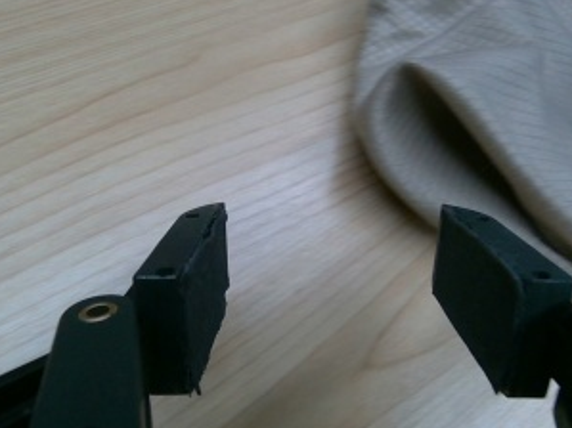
1. What's the camera depth reading for the spot at pixel (425, 363)? A rough figure will do.
12 cm.
2. What's the camera depth reading for the spot at pixel (358, 329)? A rough figure will do.
12 cm.
3. What's the camera depth reading for the spot at pixel (219, 163)? A rough figure will do.
14 cm.
4. What's the camera depth reading for the spot at pixel (412, 180)? A rough figure will do.
12 cm.
5. What's the camera depth reading for the spot at pixel (567, 214)? A rough figure will do.
11 cm.
6. What's the camera depth reading for the spot at pixel (351, 29)? A rough figure will do.
19 cm.
7. How far from the spot at pixel (567, 214) is the spot at pixel (242, 134)? A rough figure will do.
10 cm.
8. Depth to the spot at pixel (242, 134), please. A rough figure will do.
15 cm.
